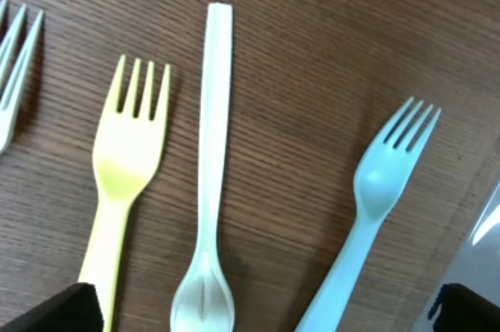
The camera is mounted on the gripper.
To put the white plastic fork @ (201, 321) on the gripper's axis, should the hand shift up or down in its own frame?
It's down.
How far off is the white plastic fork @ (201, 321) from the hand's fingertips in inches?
It measures 3.9 inches.
